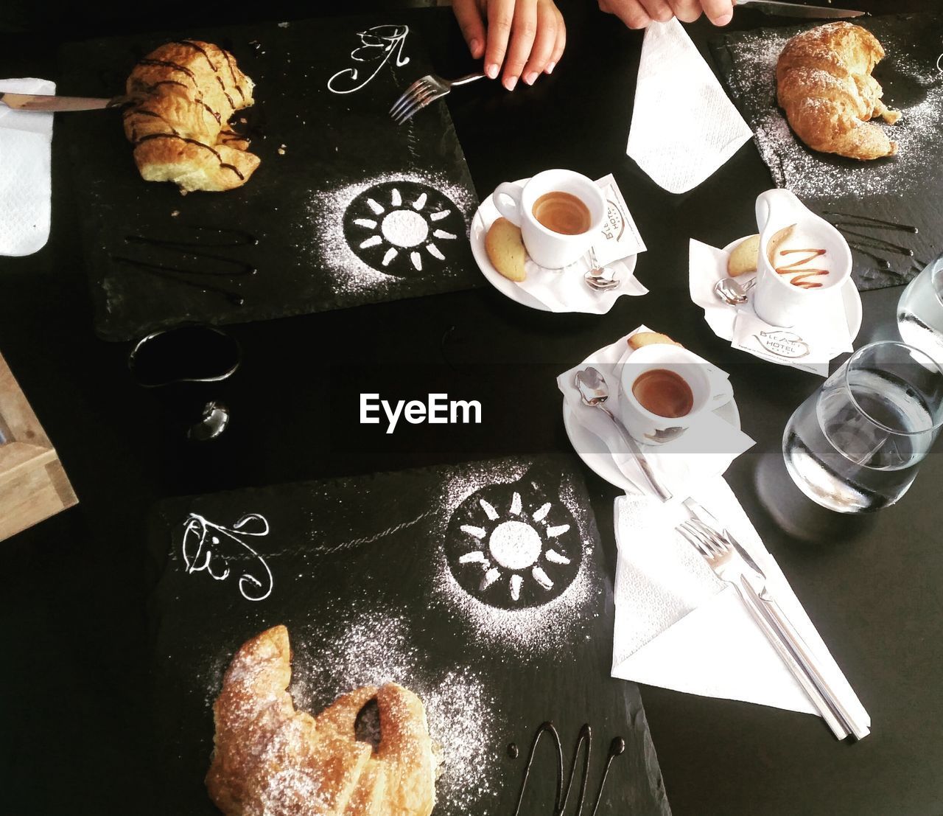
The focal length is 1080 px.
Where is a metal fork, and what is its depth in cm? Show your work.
Location: (768, 616)
Edge pixels: (686, 503), (857, 738)
Span in the image = sqrt((857 - 686)**2 + (738 - 503)**2) = 291 px
Real span ~ 18.3 cm
Distance = focal length * real span / span in the image = 1080 * 18.3 / 291 = 67.9 cm
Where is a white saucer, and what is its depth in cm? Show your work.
Location: (603, 452)
Edge pixels: (575, 450), (738, 424)
Span in the image = sqrt((738 - 575)**2 + (450 - 424)**2) = 165 px
Real span ~ 10.9 cm
Distance = focal length * real span / span in the image = 1080 * 10.9 / 165 = 71.3 cm
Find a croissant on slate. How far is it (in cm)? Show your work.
Location: (314, 745)
Edge pixels: (214, 717), (435, 779)
Span in the image = sqrt((435 - 214)**2 + (779 - 717)**2) = 230 px
Real span ~ 13.0 cm
Distance = focal length * real span / span in the image = 1080 * 13.0 / 230 = 61.0 cm
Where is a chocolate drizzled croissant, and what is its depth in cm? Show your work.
Location: (189, 117)
Edge pixels: (172, 43), (205, 189)
Span in the image = sqrt((205 - 172)**2 + (189 - 43)**2) = 150 px
Real span ~ 11.0 cm
Distance = focal length * real span / span in the image = 1080 * 11.0 / 150 = 79.2 cm
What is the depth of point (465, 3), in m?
0.896
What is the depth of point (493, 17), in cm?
87.0
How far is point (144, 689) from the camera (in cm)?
63.3
